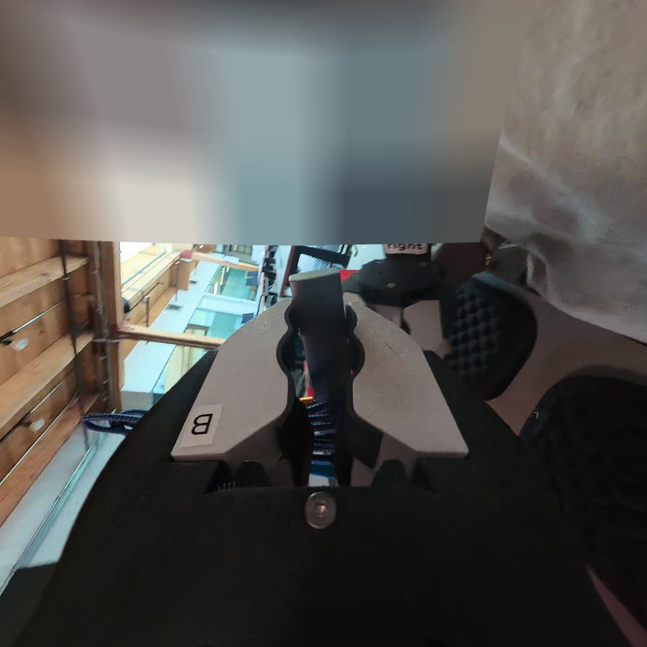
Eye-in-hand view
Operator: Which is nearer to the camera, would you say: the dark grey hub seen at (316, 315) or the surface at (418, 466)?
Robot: the surface at (418, 466)
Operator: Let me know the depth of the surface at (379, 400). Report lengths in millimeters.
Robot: 75 millimeters
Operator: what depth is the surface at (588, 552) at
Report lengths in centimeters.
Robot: 18.9 centimeters
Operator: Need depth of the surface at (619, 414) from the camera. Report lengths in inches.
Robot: 7.3 inches
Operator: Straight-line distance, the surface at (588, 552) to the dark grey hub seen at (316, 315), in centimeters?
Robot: 25.7 centimeters
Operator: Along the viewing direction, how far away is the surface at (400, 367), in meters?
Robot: 0.086 meters
